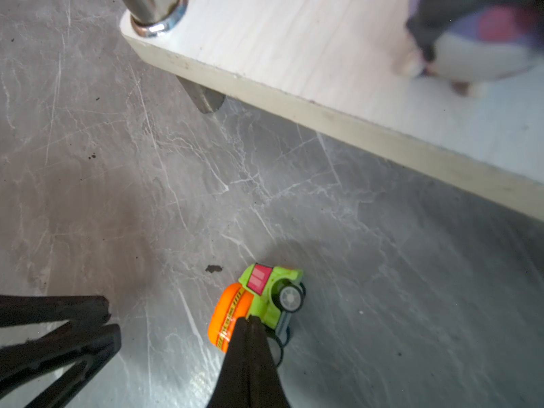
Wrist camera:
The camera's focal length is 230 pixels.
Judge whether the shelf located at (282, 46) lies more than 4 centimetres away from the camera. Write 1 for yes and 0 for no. 1
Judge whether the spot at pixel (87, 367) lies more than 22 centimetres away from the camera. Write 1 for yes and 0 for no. 0
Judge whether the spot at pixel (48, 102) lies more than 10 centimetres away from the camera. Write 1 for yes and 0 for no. 1
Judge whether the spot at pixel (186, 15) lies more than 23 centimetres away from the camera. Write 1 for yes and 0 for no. 0
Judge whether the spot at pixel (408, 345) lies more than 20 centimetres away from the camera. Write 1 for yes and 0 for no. 0
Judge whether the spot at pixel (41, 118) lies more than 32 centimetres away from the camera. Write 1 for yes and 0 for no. 0
